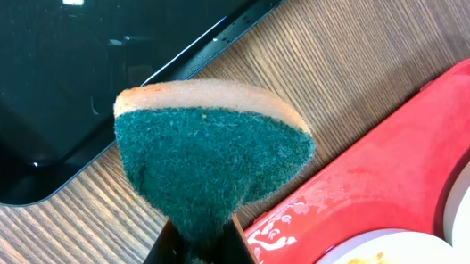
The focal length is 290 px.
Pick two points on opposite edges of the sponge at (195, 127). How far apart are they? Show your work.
Physical span: about 4.2 cm
Opposite edges: (157, 84), (258, 199)
Span in pixels = sqrt((258 - 157)^2 + (199 - 84)^2) = 153 px
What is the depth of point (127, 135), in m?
0.072
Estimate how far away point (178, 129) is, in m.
0.069
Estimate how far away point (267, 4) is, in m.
0.160
